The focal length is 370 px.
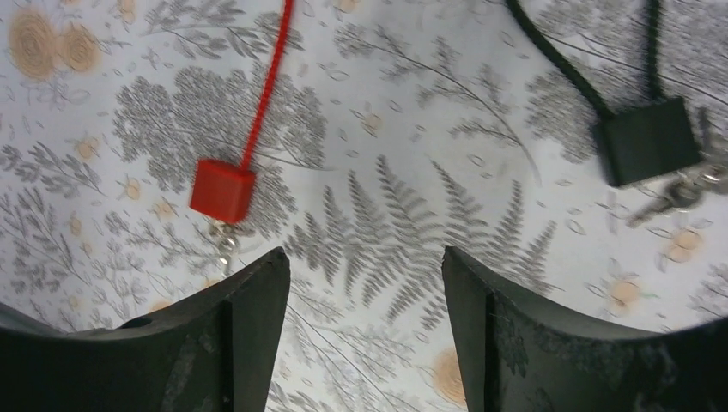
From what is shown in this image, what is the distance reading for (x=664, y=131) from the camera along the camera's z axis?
5.99 inches

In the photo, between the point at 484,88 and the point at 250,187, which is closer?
the point at 484,88

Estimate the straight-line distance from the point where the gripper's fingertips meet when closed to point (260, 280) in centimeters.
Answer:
5.0

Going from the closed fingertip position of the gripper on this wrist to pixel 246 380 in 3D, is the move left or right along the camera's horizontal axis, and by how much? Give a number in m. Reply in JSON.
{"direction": "left", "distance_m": 0.031}

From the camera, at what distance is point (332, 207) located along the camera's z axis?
22.0 centimetres

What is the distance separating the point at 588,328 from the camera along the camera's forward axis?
0.07m

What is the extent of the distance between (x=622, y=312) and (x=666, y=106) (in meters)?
0.10

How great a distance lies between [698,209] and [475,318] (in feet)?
0.47

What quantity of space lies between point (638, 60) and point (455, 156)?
0.09 metres

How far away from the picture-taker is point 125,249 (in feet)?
0.90

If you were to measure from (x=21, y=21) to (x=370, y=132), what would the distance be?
260 mm

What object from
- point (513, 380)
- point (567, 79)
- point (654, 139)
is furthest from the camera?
point (567, 79)

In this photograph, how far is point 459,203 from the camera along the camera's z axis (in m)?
0.20

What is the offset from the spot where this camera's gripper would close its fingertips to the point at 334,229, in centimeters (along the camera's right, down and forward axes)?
(-1.9, -0.7, 7.4)

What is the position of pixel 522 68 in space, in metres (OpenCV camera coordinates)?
(0.075, -0.069, 0.178)

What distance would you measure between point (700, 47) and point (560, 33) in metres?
0.06

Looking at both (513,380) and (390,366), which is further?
(390,366)

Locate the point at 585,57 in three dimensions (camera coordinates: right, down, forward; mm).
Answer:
(101, -71, 170)

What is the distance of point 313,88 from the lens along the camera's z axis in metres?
0.21

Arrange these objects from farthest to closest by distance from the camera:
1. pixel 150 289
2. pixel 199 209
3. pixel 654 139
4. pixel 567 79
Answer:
pixel 150 289, pixel 199 209, pixel 567 79, pixel 654 139

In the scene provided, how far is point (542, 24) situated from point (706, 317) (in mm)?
162

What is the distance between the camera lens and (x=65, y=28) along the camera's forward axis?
245 mm

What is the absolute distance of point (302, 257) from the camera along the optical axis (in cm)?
23.3

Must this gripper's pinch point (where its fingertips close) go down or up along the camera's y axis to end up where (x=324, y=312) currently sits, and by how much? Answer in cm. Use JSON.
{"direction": "down", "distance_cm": 4.7}

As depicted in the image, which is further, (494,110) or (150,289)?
(150,289)

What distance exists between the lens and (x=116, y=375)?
2.01 inches

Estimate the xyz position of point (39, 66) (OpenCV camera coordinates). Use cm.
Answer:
(-23.0, -10.1, 25.8)
